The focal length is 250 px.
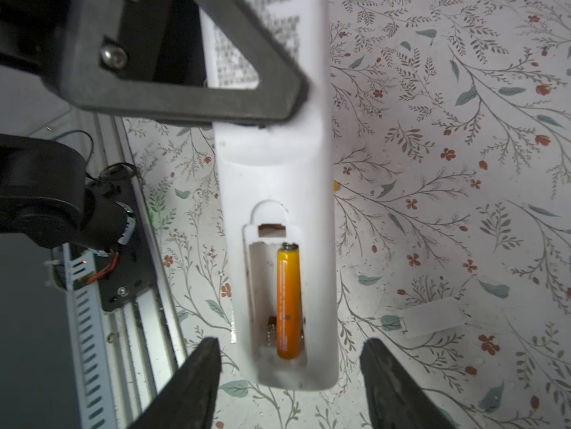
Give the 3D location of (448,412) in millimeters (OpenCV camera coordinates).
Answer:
(146, 165, 223)

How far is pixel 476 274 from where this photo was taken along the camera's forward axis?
255mm

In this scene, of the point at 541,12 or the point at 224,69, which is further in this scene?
the point at 541,12

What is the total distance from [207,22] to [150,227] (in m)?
0.32

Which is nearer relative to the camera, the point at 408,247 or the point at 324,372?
the point at 324,372

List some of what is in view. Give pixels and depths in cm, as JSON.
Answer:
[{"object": "small white cover", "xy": [433, 315], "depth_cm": 24.6}]

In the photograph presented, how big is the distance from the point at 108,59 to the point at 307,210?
8.3 cm

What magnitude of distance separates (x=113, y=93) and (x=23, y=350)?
41.5 cm

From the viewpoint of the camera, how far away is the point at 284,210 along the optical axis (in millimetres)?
99

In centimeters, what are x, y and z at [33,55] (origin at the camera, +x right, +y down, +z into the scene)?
(-8.8, -5.2, 8.9)

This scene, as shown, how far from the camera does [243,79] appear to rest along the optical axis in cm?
9.2

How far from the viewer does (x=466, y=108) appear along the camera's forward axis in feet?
1.06

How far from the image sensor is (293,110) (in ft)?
0.28

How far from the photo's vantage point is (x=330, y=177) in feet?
0.32

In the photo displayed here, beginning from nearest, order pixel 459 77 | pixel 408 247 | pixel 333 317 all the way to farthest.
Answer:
pixel 333 317 → pixel 408 247 → pixel 459 77

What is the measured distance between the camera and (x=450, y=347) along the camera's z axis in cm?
23.9

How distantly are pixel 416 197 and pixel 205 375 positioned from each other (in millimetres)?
288

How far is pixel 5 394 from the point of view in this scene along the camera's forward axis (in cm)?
31.4
